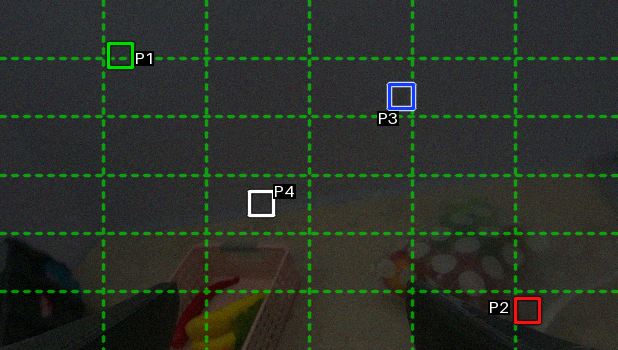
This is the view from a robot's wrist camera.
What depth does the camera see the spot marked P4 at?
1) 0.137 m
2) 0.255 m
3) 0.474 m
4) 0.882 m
4
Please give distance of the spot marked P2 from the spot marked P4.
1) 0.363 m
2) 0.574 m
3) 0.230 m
2
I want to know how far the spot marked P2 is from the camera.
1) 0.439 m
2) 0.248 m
1
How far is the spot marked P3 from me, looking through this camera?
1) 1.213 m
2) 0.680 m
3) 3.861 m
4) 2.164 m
2
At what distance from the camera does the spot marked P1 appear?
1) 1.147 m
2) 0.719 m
2
